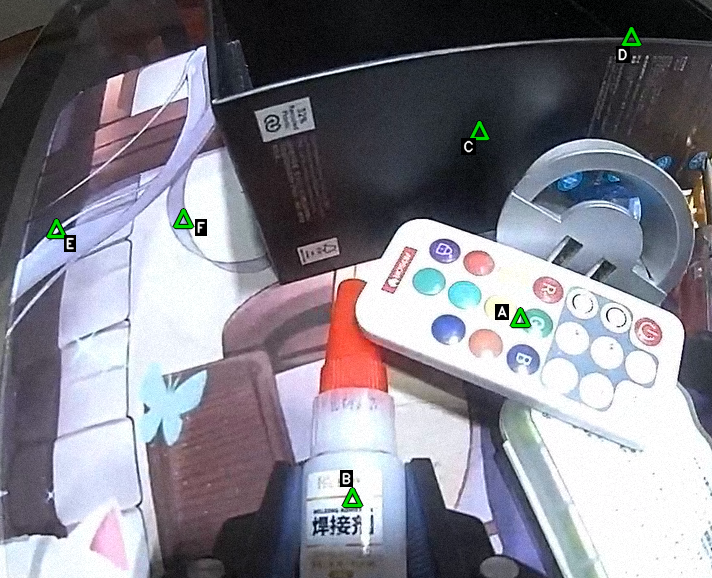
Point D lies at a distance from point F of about 20.3 cm.
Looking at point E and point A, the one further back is point E.
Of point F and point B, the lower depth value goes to point B.
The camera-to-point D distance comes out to 17.5 cm.
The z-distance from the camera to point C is 12.5 cm.
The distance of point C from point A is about 5.0 cm.
